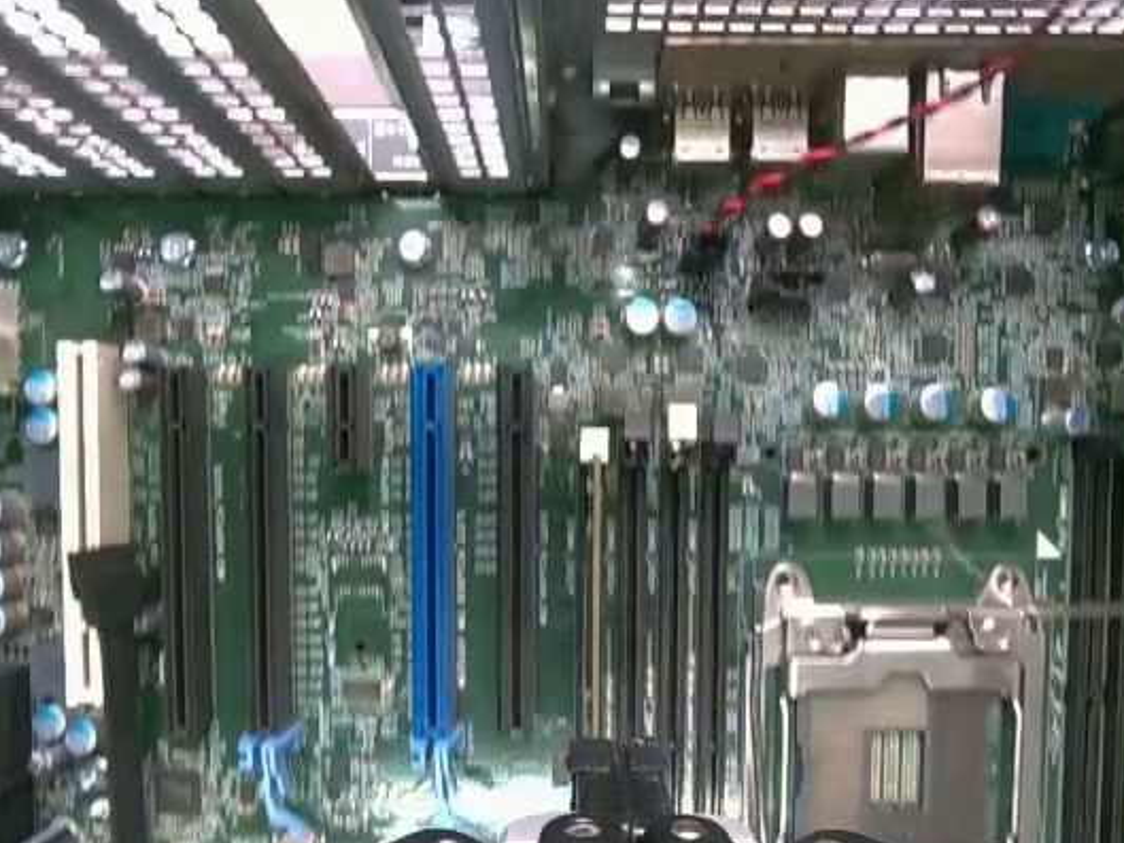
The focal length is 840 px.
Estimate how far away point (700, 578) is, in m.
0.209
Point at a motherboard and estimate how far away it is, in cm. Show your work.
Pixel: (479, 483)
Edges: (35, 589), (1072, 533)
Apparent span = sqrt((1072 - 35)^2 + (589 - 533)^2) = 1039 px
Physical span: about 26.3 cm
Distance = focal length * physical span / apparent span = 840 * 26.3 / 1039 = 21.3 cm
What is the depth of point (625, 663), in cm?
21.0
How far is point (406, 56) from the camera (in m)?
0.137
